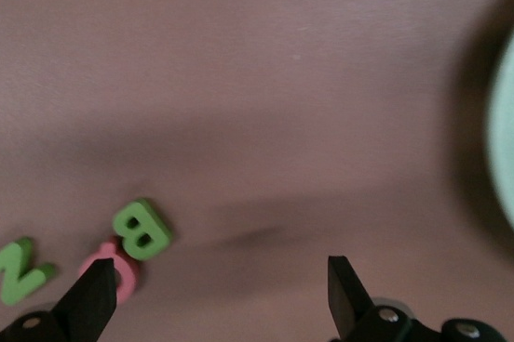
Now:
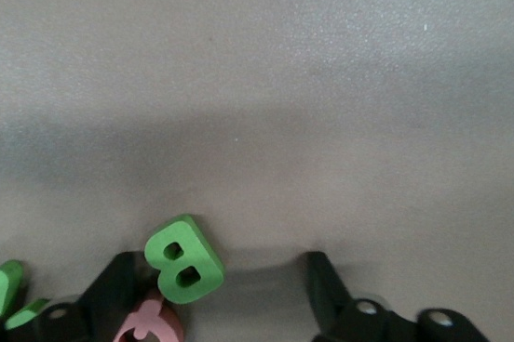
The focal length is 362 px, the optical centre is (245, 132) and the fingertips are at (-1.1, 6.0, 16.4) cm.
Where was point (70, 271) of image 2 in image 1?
[65, 242]
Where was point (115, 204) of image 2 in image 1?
[93, 193]
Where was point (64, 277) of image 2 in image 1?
[61, 247]
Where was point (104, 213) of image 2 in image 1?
[86, 200]
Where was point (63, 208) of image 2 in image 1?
[56, 198]
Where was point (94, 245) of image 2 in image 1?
[81, 223]
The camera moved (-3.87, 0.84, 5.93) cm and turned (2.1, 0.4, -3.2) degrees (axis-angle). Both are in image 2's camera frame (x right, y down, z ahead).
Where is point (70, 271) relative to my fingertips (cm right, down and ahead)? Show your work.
Match in image 1: (65, 242)
Lens distortion: small
With the camera's turn undone = (65, 242) rotated by (-2.1, -0.4, 3.2) degrees = (53, 247)
Disparity in y = 247 − 271 = -24 px
Pixels from centre = 247 − 132 = 115 px
Depth = (focal length × move down − pixels from centre × move ahead) / disparity = (362 × 0.84 − 115 × 5.93) / (-24) = (304.08 − 681.95) / (-24) = -377.87 / (-24) = 15.7 cm
Right of the camera = (x − centre x) × depth / focal length = (70 − 245) × 15.7 / 362 = -7.6 cm
Down from the camera = (y − centre y) × depth / focal length = (271 − 132) × 15.7 / 362 = 6.0 cm
From the fingertips = (right, down, depth) − fingertips = (-7.6, 6.0, 15.7) − (-1.1, 6.0, 16.4) = (-6.5, 0.0, -0.7) cm
If I closed now, would that point be between the fingertips? no
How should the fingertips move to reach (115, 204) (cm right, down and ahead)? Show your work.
Match in image 1: (93, 193)
Lens distortion: small
With the camera's turn undone = (93, 193) rotated by (-2.1, -0.4, 3.2) degrees = (85, 198)
Disparity in x = 85 − 115 = -30 px
Pixels from centre = 85 − 245 = -160 px
Depth = (focal length × move right − pixels from centre × move ahead) / disparity = (362 × (-3.87) − (-160) × 5.93) / (-30) = (-1400.94 − (-948.8)) / (-30) = -452.14 / (-30) = 15.1 cm
Right of the camera = (x − centre x) × depth / focal length = (115 − 245) × 15.1 / 362 = -5.4 cm
Down from the camera = (y − centre y) × depth / focal length = (204 − 132) × 15.1 / 362 = 3.0 cm
From the fingertips = (right, down, depth) − fingertips = (-5.4, 3.0, 15.1) − (-1.1, 6.0, 16.4) = (-4.3, -3.0, -1.3) cm
If I closed now, would that point be between the fingertips? no
